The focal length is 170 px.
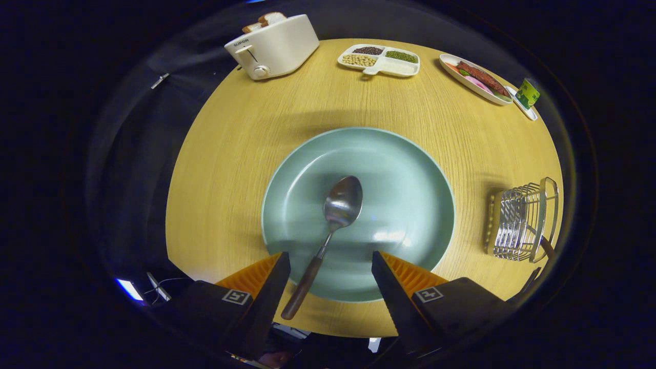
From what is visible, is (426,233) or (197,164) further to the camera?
(197,164)

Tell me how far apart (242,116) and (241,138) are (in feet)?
0.208

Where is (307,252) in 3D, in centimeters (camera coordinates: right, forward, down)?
(-2.6, 17.0, 7.7)

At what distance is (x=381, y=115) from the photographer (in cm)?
20.2

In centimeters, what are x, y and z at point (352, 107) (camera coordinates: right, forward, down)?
(3.0, 21.3, -13.8)

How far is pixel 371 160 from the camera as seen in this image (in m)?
0.182

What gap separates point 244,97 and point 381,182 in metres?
0.340

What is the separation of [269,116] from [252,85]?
166mm

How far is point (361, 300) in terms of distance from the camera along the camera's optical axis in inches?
5.33

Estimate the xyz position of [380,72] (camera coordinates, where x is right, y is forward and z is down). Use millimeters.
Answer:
(91, 228, -258)

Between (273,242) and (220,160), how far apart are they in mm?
191

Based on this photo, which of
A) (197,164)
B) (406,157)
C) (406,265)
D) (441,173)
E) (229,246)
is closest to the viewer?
(406,265)

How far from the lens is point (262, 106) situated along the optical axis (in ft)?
0.818

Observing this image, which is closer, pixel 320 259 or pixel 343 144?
pixel 320 259

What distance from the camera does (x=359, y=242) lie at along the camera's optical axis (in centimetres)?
16.7

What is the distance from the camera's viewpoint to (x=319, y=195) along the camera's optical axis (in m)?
0.183

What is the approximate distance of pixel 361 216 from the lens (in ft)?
0.566

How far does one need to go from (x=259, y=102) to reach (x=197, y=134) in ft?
0.608

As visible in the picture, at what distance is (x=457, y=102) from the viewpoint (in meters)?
0.187

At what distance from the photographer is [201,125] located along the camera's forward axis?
0.281 meters

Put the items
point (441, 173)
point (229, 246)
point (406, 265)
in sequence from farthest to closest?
1. point (229, 246)
2. point (441, 173)
3. point (406, 265)

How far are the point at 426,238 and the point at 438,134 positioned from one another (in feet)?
0.514
